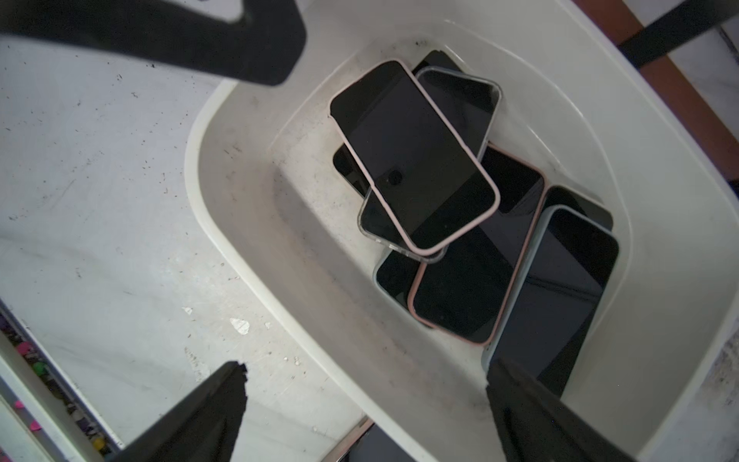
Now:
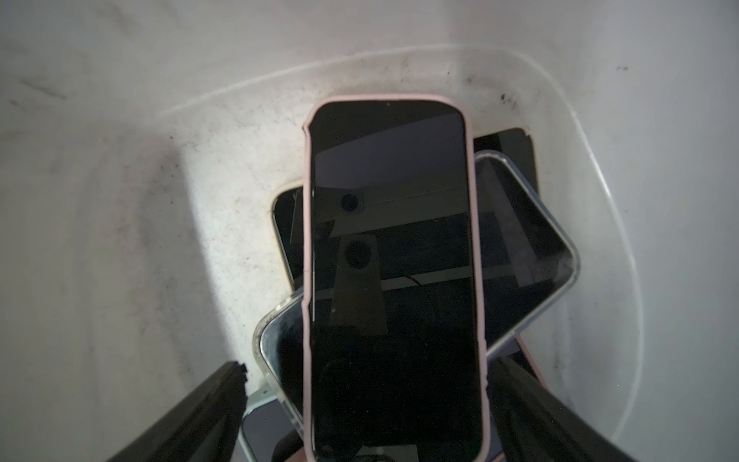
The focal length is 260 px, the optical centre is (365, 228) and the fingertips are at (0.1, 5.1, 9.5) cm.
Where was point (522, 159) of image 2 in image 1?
[443, 62]
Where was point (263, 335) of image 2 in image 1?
[362, 225]
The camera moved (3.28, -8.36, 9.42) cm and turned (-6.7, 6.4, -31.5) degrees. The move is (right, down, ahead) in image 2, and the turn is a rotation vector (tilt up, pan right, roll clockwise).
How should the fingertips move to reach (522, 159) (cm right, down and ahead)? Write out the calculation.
Same point in image 1: (443, 62)
Lens distortion: small, but non-square pixels can throw off triangulation
Depth by eye ≈ 15.5 cm
Right of the camera ≈ 9.4 cm
Down from the camera ≈ -3.8 cm
Offset = (right, down, depth) - fingertips = (9.4, -3.8, 15.5) - (0.1, 5.1, 9.5) = (9.3, -8.9, 6.0) cm
Would closing now pinch that exact spot? no
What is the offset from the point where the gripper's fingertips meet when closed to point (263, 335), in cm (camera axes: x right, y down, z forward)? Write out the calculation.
Same point in image 1: (362, 225)
Lens distortion: small
With the camera's turn undone = (362, 225) rotated by (6.7, -6.4, 31.5) degrees = (344, 187)
Disparity in y = 187 - 335 = -148 px
Pixels from centre = 187 - 228 = -41 px
Depth = (focal length × move down - pixels from centre × move ahead) / disparity = (260 × (-8.36) - (-41) × 9.42) / (-148) = (-2173.6 - (-386.22)) / (-148) = -1787.38 / (-148) = 12.1 cm
Right of the camera ≈ -4.7 cm
Down from the camera ≈ 4.7 cm
Offset = (right, down, depth) - fingertips = (-4.7, 4.7, 12.1) - (0.1, 5.1, 9.5) = (-4.8, -0.4, 2.6) cm
Would closing now pinch that exact spot? no
